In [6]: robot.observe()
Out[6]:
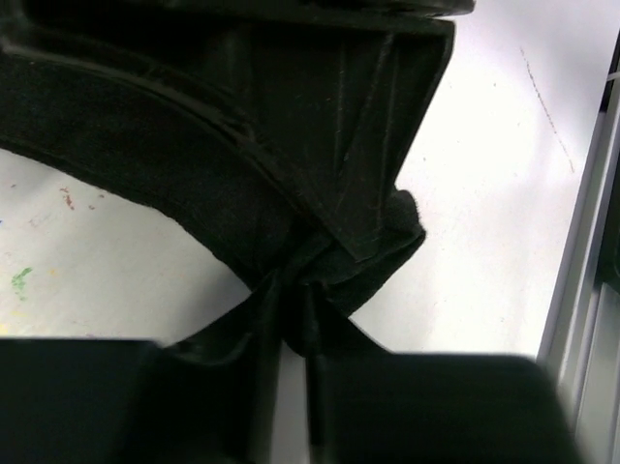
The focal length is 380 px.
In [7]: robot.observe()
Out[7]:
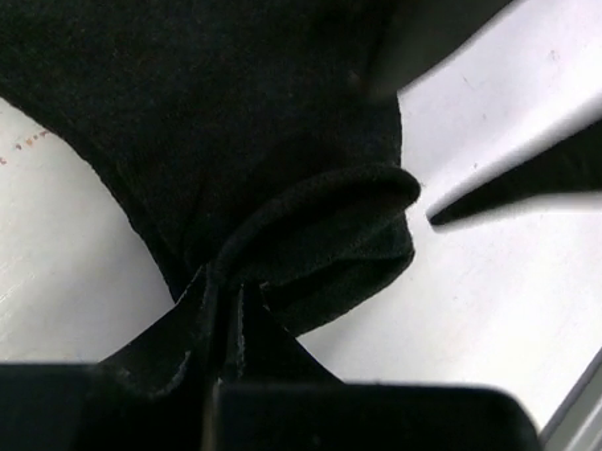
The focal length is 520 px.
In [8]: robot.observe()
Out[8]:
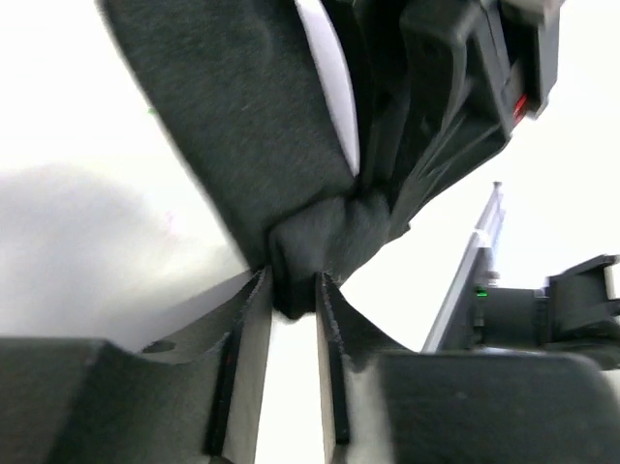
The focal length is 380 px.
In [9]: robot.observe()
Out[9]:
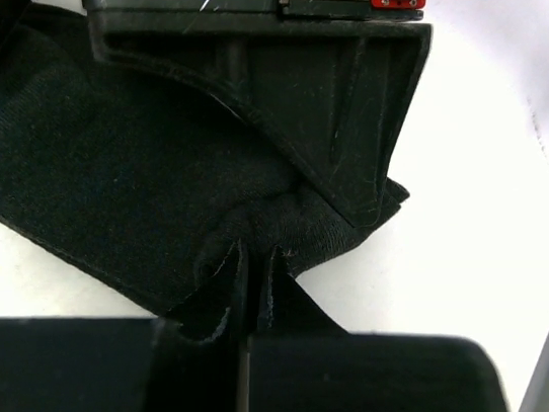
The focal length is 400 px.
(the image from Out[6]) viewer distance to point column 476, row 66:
25.2 centimetres.
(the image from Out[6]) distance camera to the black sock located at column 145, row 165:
14.6 centimetres.
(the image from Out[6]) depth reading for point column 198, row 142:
15.3 centimetres.
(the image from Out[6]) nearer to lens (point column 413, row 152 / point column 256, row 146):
Point column 256, row 146.
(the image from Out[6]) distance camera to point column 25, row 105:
13.3 centimetres.
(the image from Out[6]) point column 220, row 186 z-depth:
15.2 centimetres.
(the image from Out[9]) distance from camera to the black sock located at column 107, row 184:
15.0 centimetres.
